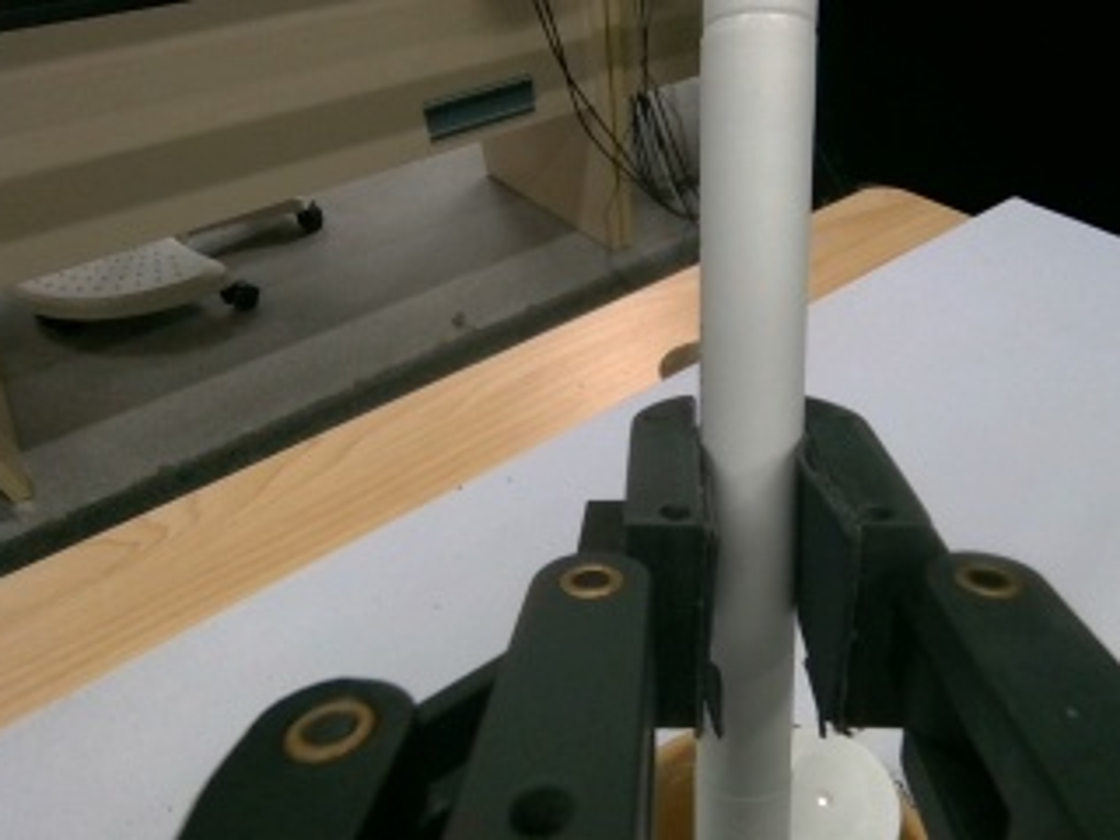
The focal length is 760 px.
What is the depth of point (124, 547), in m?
0.319
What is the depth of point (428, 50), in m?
1.245
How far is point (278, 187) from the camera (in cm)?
120.4
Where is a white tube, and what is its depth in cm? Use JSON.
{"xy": [754, 404], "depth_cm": 8.9}
